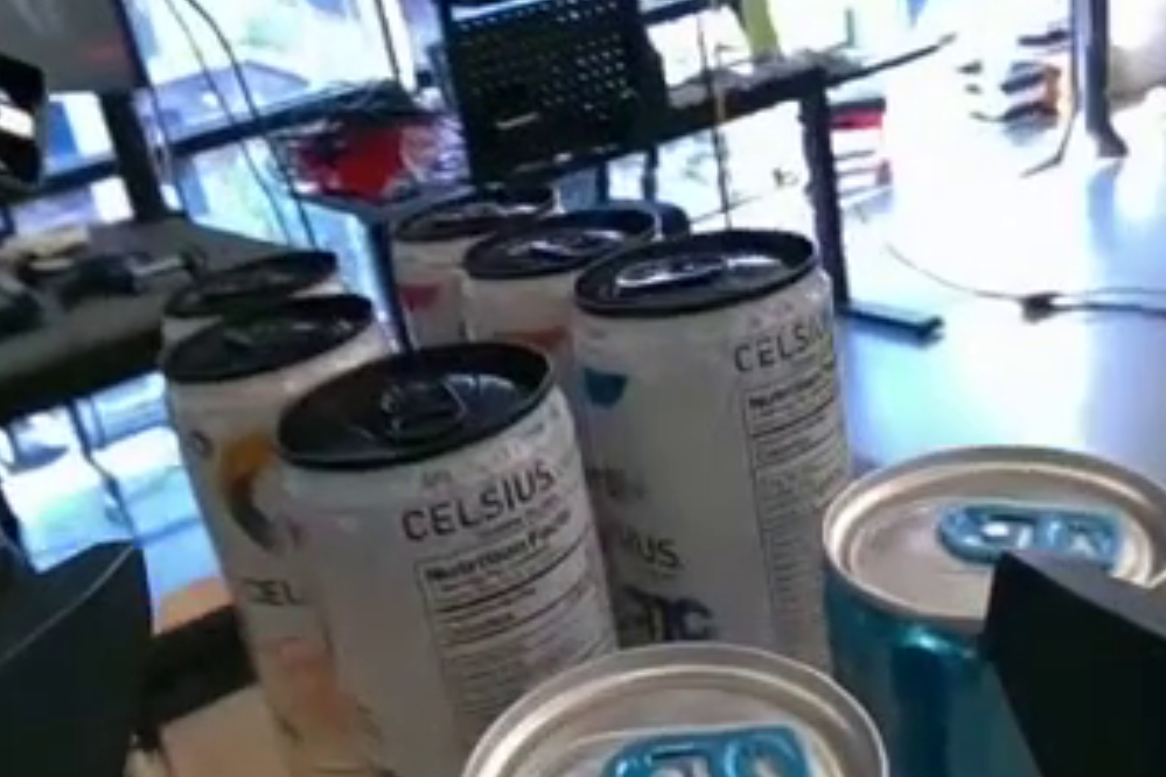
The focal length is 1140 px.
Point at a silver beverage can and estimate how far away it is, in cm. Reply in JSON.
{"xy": [435, 481], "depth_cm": 19.1}
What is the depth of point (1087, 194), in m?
3.688
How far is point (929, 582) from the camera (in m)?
0.163
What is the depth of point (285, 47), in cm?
328.6
